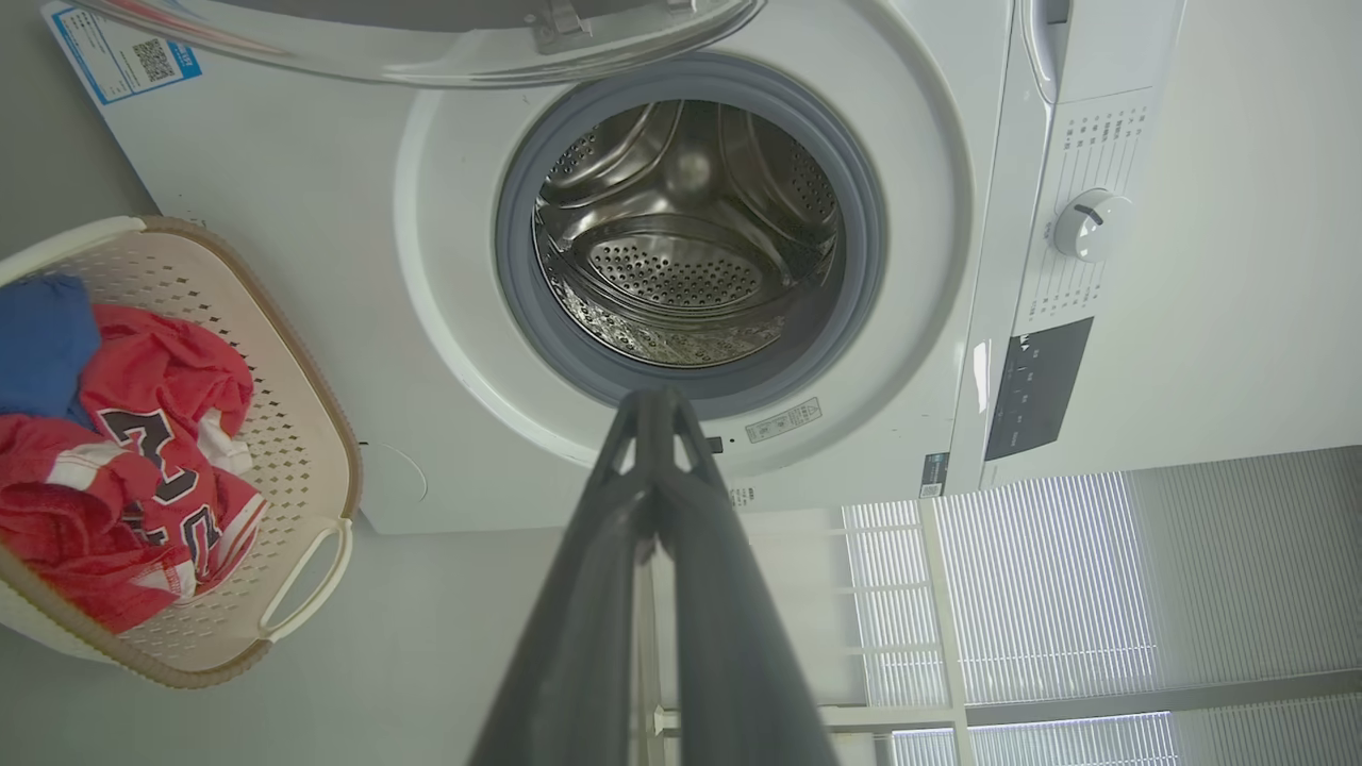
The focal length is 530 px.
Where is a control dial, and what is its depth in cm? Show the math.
Pixel: (1099, 214)
Endpoints: (1080, 258), (1105, 190)
Apparent size = √((1105 - 1080)² + (258 - 190)²) = 72 px
Real size ≈ 5.5 cm
Distance from the camera = focal length × real size / apparent size = 530 × 5.5 / 72 = 40.5 cm
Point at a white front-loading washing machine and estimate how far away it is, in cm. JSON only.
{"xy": [735, 225], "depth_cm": 82.4}
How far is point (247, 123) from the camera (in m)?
0.402
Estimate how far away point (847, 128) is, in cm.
40.1
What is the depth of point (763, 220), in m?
0.811
